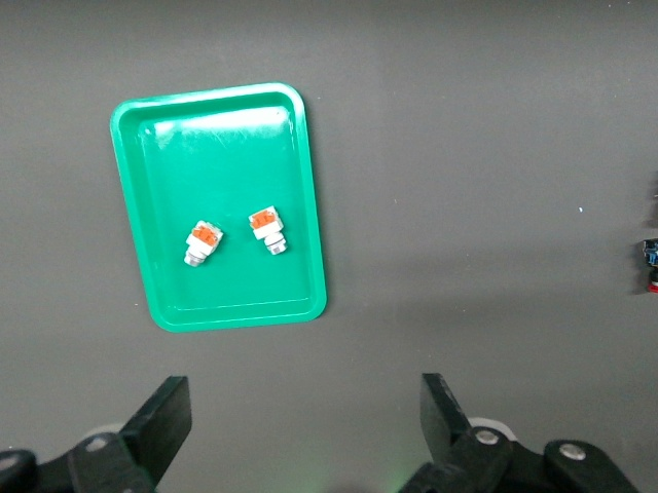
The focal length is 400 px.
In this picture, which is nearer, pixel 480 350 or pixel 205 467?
pixel 480 350

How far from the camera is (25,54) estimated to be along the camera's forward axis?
21.42 inches

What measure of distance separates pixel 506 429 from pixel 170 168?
663 mm

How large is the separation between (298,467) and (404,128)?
0.575 meters

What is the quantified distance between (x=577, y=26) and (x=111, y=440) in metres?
0.650

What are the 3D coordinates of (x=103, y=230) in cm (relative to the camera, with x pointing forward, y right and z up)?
(59.5, -34.4, 3.1)

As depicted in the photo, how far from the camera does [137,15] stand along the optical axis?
527 mm

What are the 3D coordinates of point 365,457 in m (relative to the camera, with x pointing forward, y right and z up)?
(0.666, 0.056, -0.348)

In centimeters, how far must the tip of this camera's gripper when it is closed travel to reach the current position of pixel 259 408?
53.7

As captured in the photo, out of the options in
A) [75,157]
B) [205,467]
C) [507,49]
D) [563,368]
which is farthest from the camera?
[205,467]

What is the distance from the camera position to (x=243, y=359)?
0.634 metres

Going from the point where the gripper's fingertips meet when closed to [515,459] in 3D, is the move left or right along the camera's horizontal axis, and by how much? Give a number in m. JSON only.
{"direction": "right", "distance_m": 0.057}

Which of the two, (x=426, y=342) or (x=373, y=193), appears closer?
(x=373, y=193)

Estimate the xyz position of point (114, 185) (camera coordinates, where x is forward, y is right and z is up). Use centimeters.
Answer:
(57.9, -31.8, 9.6)

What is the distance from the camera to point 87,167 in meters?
0.575

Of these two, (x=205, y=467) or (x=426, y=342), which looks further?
(x=205, y=467)

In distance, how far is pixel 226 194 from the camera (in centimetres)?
57.6

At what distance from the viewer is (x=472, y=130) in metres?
0.543

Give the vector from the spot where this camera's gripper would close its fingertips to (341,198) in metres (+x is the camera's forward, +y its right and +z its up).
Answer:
(0.406, 0.024, 0.137)

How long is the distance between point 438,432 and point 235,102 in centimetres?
51.0

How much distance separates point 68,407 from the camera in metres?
0.666

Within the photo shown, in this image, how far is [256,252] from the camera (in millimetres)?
593

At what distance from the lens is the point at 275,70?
535 mm

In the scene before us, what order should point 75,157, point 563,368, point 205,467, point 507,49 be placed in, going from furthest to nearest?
1. point 205,467
2. point 563,368
3. point 75,157
4. point 507,49

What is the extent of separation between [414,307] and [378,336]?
0.071 m

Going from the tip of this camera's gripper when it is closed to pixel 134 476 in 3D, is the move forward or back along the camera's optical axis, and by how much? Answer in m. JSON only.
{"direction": "back", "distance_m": 0.079}

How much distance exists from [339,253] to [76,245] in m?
0.401
